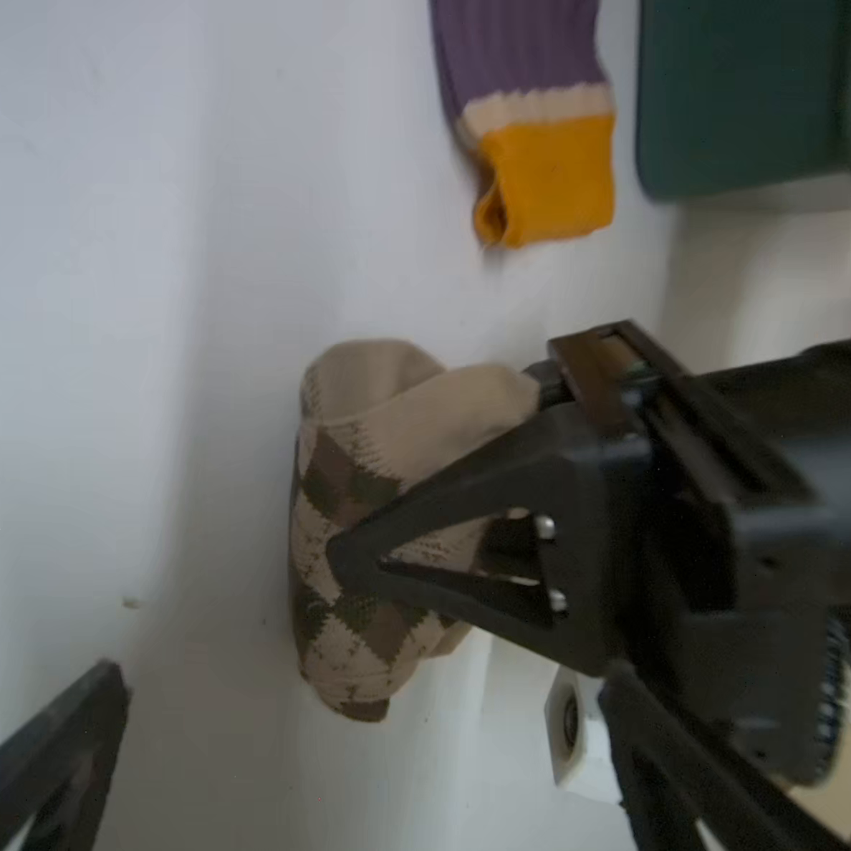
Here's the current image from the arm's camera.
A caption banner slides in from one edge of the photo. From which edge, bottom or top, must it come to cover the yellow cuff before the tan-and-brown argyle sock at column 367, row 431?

Top.

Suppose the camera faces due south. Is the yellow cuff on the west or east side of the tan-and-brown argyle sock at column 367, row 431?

West.

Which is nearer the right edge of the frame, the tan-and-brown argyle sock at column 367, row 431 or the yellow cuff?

The yellow cuff.

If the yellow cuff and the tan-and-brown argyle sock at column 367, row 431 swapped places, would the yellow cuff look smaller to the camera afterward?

No.

